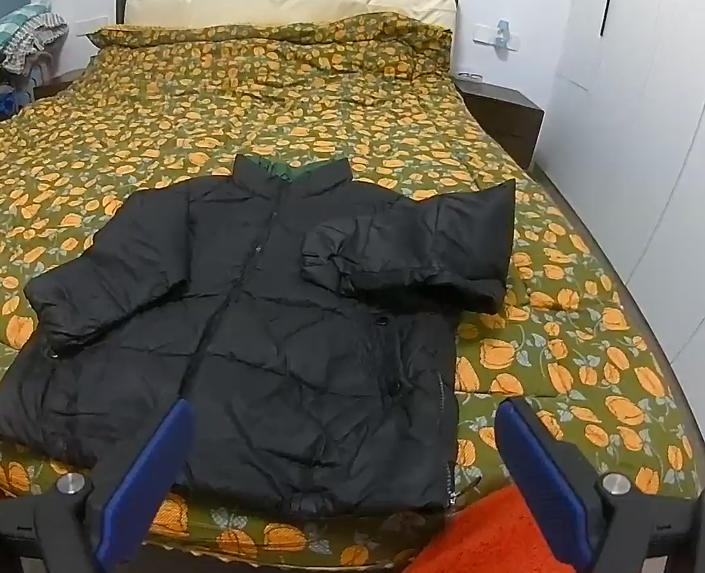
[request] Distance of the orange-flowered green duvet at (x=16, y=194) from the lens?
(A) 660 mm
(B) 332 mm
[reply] (A) 660 mm
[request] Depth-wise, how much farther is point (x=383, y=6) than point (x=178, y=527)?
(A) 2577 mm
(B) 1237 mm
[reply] (B) 1237 mm
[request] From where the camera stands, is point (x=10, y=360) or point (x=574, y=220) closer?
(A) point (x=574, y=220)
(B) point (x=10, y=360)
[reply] (B) point (x=10, y=360)
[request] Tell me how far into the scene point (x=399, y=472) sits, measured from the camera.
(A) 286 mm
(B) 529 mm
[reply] (A) 286 mm
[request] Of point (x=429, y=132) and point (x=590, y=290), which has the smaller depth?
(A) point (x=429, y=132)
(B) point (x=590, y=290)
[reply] (B) point (x=590, y=290)
